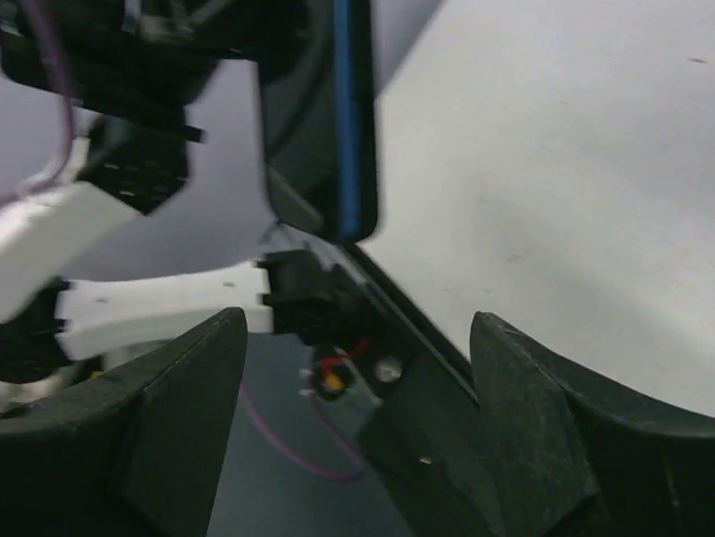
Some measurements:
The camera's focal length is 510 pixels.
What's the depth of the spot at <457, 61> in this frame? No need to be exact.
approx. 65 cm
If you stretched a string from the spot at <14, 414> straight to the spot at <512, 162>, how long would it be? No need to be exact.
approx. 53 cm
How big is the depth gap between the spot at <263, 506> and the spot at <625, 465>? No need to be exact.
approx. 58 cm
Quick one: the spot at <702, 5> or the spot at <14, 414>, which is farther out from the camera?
the spot at <702, 5>
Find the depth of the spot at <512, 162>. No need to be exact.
approx. 54 cm
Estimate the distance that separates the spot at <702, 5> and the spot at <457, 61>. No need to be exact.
approx. 28 cm
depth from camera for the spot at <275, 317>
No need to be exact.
approx. 52 cm
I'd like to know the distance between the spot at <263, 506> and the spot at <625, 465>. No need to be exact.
approx. 66 cm
